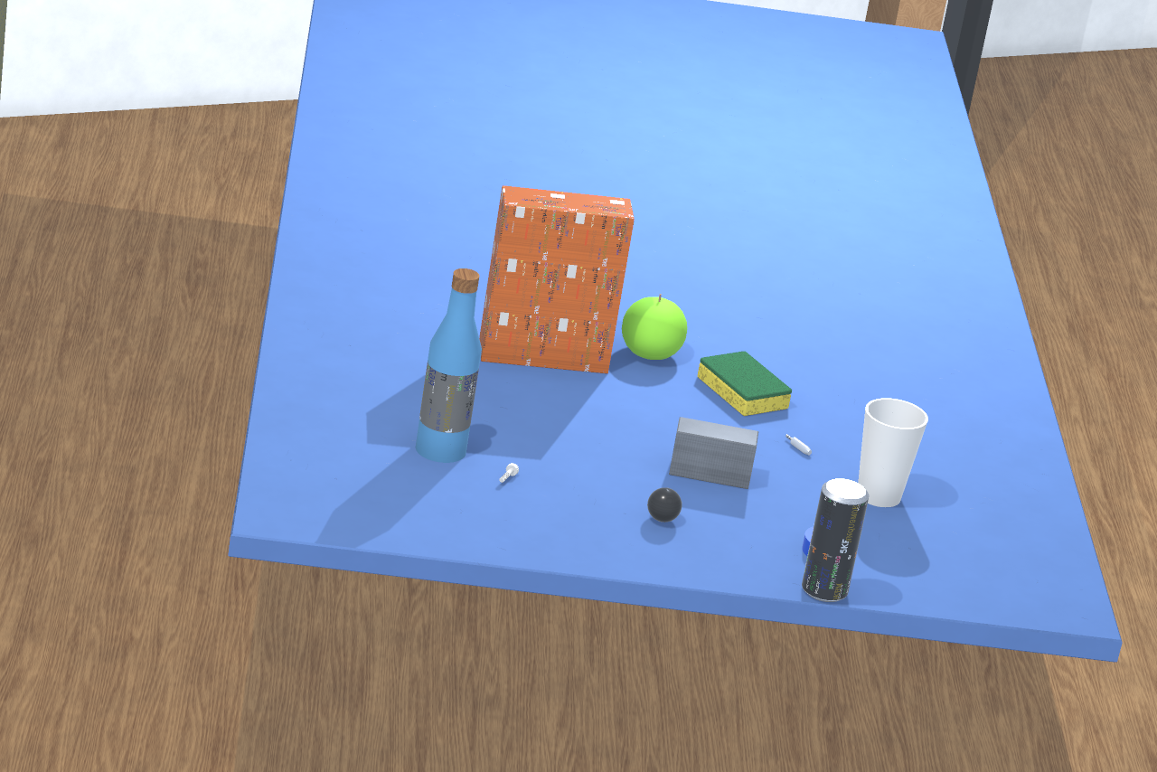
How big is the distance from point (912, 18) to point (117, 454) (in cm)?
161.9

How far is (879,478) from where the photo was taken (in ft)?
12.976

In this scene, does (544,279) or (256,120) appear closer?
(544,279)

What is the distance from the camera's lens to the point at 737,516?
3.905 meters

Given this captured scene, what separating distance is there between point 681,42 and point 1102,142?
1.919 metres

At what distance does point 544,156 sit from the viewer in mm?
4737

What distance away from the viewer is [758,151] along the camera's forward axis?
486.7cm

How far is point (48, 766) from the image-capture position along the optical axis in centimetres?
441.8

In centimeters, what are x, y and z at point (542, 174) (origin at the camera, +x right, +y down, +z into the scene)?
(-5.0, -29.5, 468.4)

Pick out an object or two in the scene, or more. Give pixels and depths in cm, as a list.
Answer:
- bottle [451,376]: 386.2 cm
- box [556,279]: 410.8 cm

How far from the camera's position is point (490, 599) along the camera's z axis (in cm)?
495.0

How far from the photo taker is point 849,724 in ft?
15.728

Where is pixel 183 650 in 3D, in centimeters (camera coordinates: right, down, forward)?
(-55.4, 37.0, 471.0)

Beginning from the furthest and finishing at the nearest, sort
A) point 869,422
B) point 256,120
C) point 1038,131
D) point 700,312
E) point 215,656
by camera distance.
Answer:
point 1038,131, point 256,120, point 215,656, point 700,312, point 869,422

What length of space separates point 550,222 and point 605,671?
38.15 inches

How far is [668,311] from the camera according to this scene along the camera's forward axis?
4.192 meters

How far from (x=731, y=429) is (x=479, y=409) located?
31.1 centimetres

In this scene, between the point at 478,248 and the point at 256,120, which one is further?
the point at 256,120
